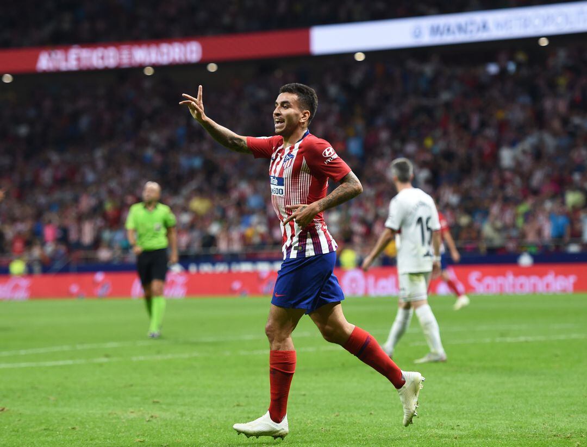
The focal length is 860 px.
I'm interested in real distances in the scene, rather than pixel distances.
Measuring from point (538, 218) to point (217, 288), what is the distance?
10134 mm

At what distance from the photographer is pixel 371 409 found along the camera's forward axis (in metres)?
7.36

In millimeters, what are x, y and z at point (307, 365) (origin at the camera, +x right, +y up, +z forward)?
(177, -1743, 10539)

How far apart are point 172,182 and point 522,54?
1474 centimetres

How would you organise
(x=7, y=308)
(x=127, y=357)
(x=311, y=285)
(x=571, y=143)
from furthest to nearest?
1. (x=571, y=143)
2. (x=7, y=308)
3. (x=127, y=357)
4. (x=311, y=285)

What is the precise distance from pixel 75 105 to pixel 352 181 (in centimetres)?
3654

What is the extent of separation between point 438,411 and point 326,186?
88.2 inches

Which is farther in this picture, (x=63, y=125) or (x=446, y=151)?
(x=63, y=125)

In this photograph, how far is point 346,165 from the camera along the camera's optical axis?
611 centimetres

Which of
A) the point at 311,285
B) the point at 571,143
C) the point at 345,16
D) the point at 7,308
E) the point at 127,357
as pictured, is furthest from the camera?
the point at 345,16

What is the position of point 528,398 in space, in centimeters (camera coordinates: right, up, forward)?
(211, -158, 771)

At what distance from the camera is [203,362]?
435 inches

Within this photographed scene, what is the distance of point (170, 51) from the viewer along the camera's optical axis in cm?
3462

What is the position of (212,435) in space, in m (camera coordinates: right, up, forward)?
(-0.59, -1.55, 6.27)

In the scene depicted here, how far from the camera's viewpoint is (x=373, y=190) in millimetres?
29891

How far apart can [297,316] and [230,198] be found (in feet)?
86.1

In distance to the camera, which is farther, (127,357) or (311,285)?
(127,357)

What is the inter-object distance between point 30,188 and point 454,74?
18.4 meters

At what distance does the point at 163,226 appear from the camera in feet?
49.1

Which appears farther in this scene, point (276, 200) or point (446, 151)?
point (446, 151)

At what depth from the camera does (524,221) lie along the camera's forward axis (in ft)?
84.9

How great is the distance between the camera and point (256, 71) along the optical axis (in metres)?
39.1

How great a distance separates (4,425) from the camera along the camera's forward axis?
6863mm
